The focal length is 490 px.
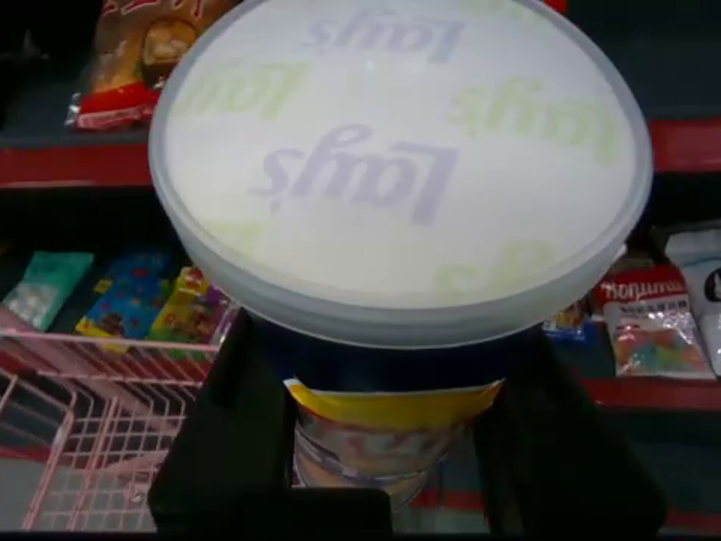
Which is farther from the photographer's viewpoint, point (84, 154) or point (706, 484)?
point (706, 484)

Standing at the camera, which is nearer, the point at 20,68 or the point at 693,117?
the point at 693,117

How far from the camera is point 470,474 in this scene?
1000mm

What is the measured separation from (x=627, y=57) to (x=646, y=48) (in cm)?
2.5

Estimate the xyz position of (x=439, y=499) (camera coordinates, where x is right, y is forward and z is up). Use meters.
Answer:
(0.163, 0.995, -0.473)

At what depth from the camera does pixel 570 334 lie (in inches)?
28.20

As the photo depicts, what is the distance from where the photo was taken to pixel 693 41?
468 millimetres

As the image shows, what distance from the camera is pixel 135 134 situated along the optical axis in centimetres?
48.0

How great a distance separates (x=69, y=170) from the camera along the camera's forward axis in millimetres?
488

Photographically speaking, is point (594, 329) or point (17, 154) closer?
point (17, 154)

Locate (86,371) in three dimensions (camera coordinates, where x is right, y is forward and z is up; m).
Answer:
(-0.368, 0.632, -0.137)

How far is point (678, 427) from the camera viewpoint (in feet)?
3.426

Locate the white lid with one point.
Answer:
[400,158]

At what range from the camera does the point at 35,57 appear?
0.653m

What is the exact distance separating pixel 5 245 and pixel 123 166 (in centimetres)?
74.0

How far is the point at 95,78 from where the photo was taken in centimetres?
50.6

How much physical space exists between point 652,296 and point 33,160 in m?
0.820

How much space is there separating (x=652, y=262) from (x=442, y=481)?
1.896ft
